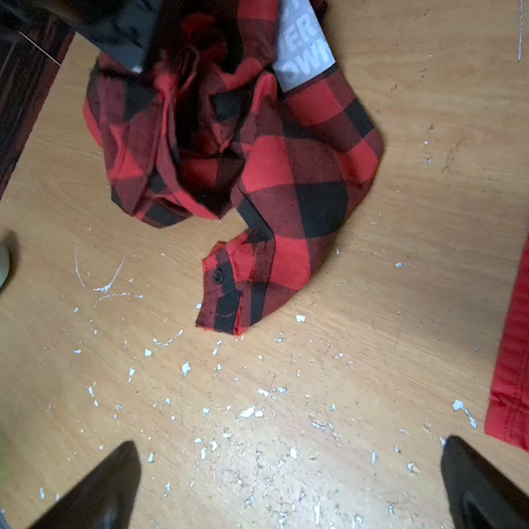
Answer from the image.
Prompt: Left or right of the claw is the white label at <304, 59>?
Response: right

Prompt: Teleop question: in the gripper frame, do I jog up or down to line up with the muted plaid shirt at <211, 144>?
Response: up

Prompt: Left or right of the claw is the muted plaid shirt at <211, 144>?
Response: left

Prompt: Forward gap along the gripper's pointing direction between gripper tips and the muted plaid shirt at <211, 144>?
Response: ~0.224 m

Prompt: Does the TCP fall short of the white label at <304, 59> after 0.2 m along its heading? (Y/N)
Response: Y

